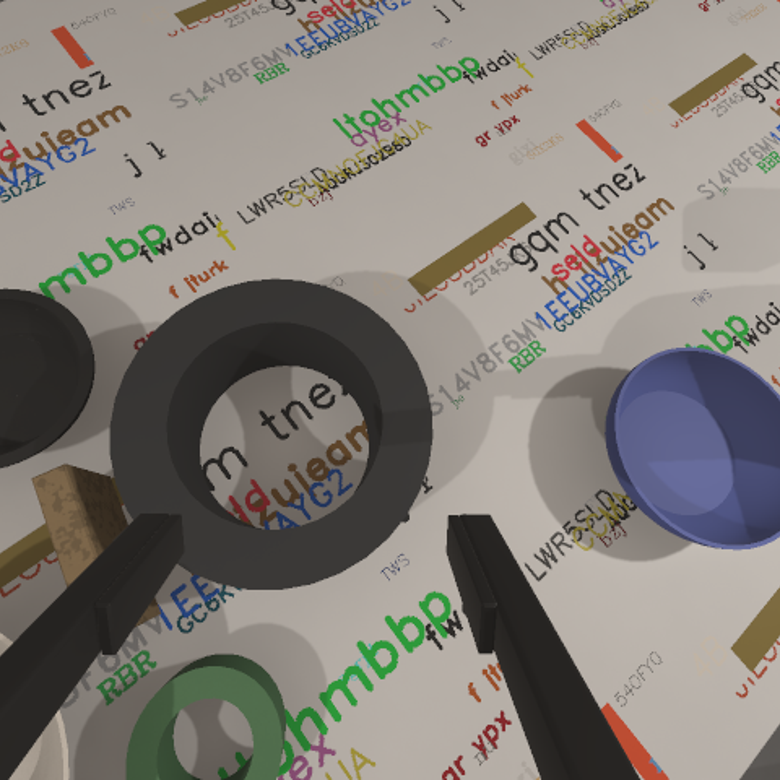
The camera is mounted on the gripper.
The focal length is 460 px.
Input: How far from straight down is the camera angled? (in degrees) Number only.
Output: 19
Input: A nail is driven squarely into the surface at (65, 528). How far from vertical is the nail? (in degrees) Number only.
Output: 0
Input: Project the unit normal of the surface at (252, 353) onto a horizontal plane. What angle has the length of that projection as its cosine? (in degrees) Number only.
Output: 0
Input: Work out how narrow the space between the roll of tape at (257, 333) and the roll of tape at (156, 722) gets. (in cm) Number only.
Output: 3.0
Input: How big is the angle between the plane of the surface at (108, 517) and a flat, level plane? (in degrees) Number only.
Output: 90
